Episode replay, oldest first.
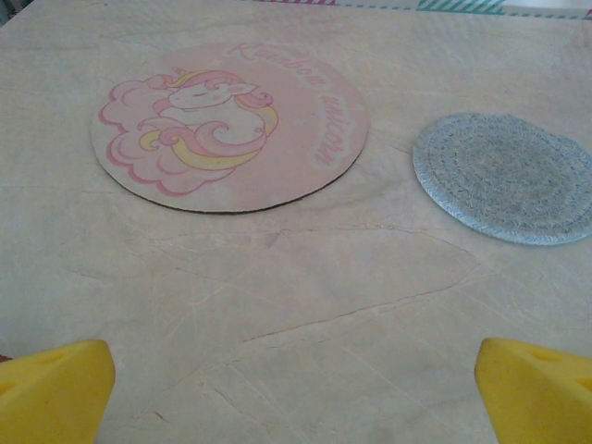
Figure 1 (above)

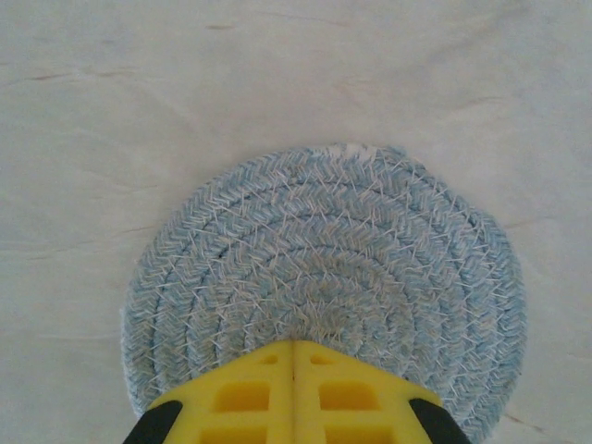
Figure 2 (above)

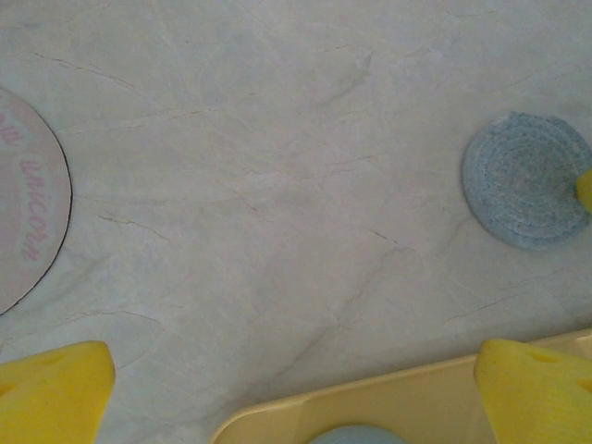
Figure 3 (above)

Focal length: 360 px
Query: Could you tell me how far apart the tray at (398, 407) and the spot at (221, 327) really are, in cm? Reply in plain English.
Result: I'd say 12.6cm.
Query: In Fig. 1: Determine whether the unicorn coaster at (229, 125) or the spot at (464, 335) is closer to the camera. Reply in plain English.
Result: The spot at (464, 335) is closer to the camera.
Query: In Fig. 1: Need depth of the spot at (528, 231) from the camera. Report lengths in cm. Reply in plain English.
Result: Somewhere near 18.7cm.
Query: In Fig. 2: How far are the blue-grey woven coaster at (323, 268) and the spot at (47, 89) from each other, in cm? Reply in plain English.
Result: The distance is about 8.2cm.
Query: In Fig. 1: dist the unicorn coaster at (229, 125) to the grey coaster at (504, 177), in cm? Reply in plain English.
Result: Approximately 17.1cm.
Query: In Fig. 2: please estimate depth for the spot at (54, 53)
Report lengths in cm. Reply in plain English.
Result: Estimated at 8.7cm.
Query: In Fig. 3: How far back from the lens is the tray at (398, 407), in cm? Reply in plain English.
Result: 23.4cm or so.
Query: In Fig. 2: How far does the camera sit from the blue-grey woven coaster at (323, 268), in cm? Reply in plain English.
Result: About 9.6cm.
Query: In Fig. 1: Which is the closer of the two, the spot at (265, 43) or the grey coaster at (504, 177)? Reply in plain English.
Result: The grey coaster at (504, 177), it seems.
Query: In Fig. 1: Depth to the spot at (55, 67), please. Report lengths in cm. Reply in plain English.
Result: Roughly 27.5cm from the viewpoint.
